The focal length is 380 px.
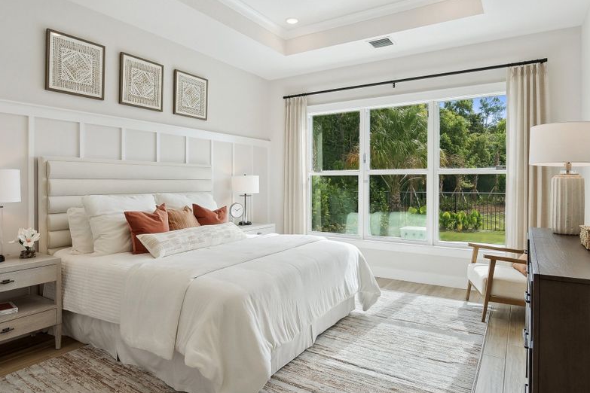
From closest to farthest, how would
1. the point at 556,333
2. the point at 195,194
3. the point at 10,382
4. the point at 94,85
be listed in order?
the point at 556,333
the point at 10,382
the point at 94,85
the point at 195,194

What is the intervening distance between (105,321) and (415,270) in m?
3.51

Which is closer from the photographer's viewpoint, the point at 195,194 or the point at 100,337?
the point at 100,337

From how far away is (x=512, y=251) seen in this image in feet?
11.8

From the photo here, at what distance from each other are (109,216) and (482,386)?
283cm

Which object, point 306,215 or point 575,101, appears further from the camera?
point 306,215

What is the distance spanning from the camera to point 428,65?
4.57 m

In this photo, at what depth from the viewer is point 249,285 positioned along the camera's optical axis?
216 cm

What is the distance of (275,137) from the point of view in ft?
18.7

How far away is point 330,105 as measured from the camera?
5.25m

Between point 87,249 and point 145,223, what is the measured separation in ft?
1.59

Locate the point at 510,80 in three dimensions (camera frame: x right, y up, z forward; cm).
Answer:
(226, 122, 407)

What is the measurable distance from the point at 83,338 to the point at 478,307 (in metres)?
3.49

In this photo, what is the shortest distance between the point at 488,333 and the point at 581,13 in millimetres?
2992

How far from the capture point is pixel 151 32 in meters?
3.90

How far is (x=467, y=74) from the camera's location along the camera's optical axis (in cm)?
437

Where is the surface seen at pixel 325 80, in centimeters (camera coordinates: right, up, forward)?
(43, 161, 530)

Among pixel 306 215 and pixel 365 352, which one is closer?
pixel 365 352

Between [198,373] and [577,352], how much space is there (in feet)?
5.78

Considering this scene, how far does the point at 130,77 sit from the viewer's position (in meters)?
3.73

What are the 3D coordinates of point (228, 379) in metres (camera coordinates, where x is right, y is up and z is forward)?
(-0.34, -0.93, 1.95)

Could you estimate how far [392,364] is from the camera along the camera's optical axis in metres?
2.62

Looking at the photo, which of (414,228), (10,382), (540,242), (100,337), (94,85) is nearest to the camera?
(540,242)
